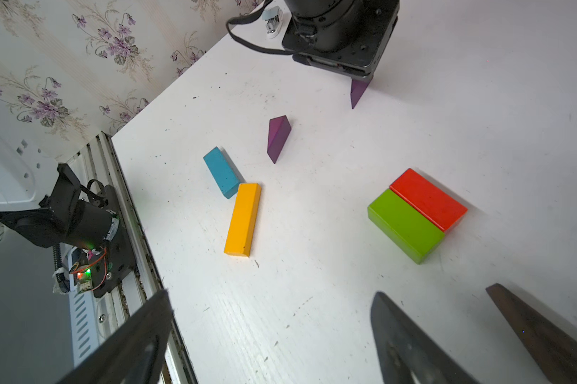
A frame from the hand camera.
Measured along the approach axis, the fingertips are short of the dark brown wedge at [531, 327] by 41 millimeters.
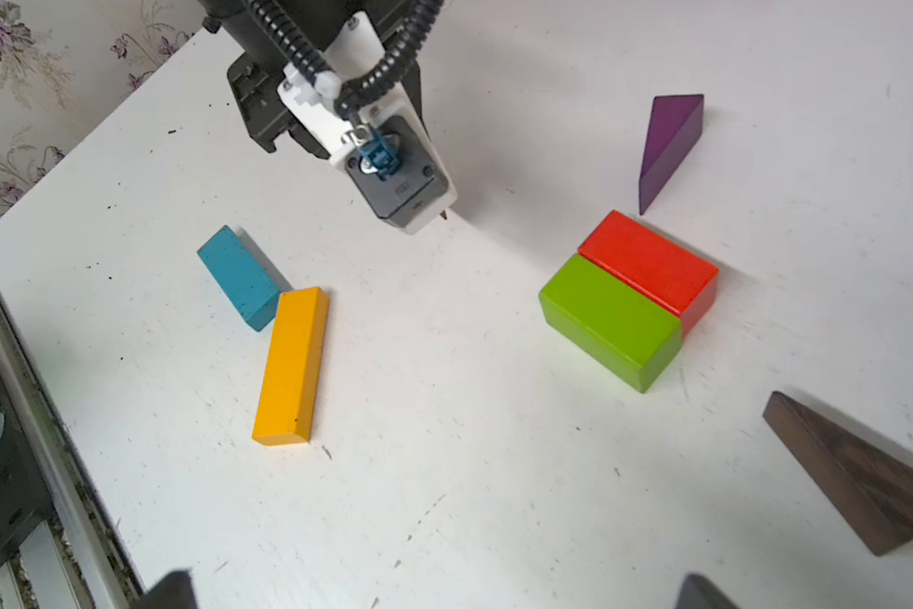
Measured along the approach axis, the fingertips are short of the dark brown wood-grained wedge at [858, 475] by 86 millimeters.
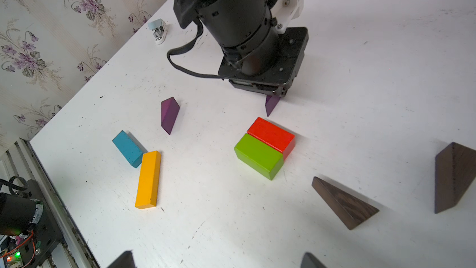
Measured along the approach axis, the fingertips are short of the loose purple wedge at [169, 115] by 291 millimeters.
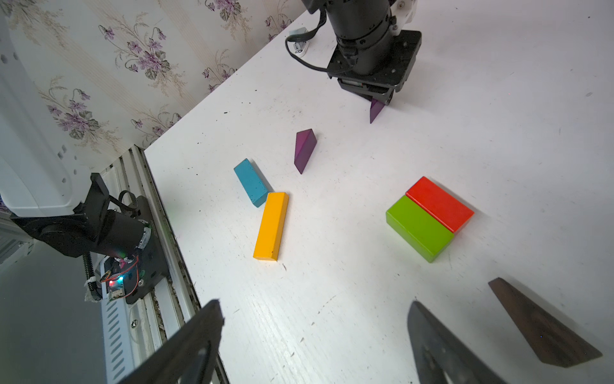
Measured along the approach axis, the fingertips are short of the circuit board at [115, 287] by 166 millimeters.
